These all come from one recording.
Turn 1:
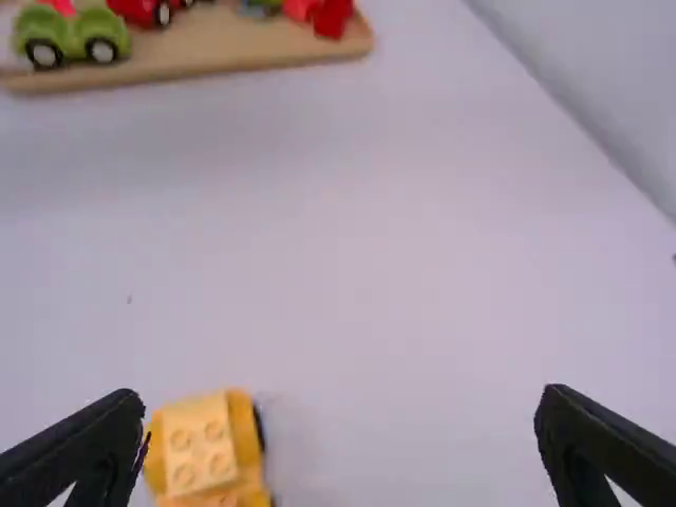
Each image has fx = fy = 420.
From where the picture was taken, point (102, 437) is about 3.1 inches away.
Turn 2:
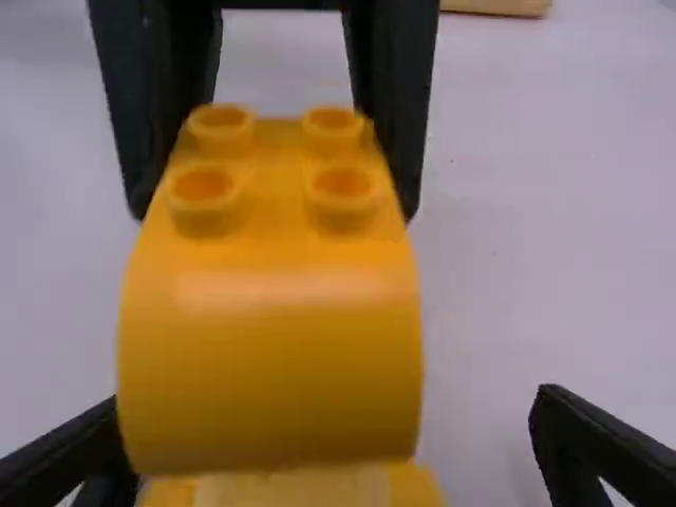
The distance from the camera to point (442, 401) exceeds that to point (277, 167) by 2.5 inches.
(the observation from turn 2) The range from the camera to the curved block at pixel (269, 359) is 1.7 inches.
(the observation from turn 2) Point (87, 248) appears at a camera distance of 6.0 inches.
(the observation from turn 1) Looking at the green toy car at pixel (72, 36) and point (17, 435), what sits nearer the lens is point (17, 435).
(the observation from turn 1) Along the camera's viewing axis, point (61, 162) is 13.1 inches out.
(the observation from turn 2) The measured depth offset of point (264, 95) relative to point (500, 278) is 3.5 inches.
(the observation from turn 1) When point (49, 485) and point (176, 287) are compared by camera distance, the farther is point (176, 287).
